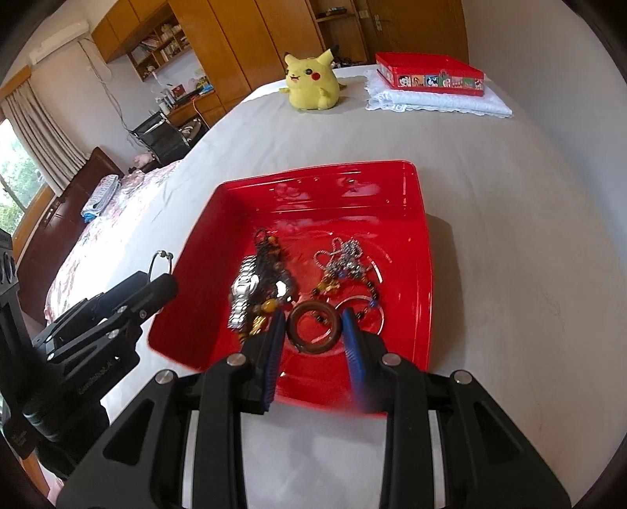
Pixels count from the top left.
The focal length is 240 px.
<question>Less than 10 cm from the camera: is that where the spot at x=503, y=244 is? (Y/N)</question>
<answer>N</answer>
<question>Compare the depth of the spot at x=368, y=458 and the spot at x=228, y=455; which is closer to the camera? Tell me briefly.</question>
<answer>It looks like the spot at x=228, y=455 is nearer.</answer>
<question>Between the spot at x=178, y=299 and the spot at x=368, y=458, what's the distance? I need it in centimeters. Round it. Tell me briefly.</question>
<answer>My estimate is 25 cm.</answer>
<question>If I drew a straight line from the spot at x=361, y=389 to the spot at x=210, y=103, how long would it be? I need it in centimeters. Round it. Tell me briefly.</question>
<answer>Somewhere around 260 cm.</answer>
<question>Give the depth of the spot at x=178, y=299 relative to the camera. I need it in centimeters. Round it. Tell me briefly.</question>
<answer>I'd say 24 cm.</answer>
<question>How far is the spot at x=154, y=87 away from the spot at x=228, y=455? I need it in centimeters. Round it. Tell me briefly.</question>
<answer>Somewhere around 355 cm.</answer>
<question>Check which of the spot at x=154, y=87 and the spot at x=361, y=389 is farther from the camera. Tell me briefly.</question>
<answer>The spot at x=154, y=87 is the more distant one.</answer>
